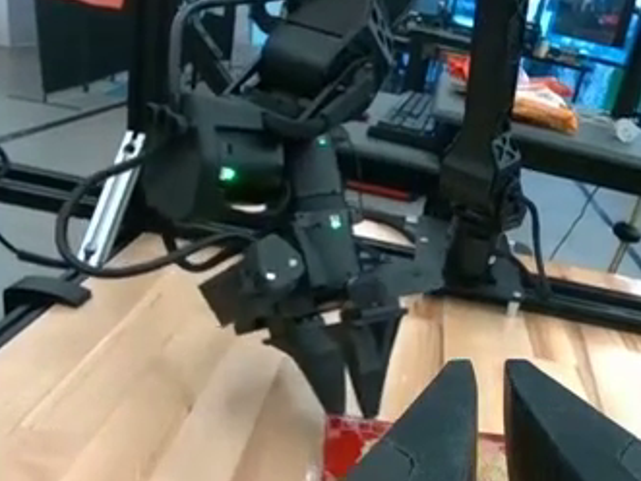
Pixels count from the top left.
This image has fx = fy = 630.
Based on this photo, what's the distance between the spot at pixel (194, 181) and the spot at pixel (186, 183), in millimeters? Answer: 7
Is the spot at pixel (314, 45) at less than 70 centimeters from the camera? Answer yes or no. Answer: Yes.
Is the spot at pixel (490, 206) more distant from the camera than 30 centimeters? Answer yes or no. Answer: Yes.
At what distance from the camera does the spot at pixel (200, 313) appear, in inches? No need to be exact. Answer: 23
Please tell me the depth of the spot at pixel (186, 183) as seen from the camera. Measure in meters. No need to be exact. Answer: 0.39
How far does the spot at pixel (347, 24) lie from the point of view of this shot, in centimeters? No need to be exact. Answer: 42
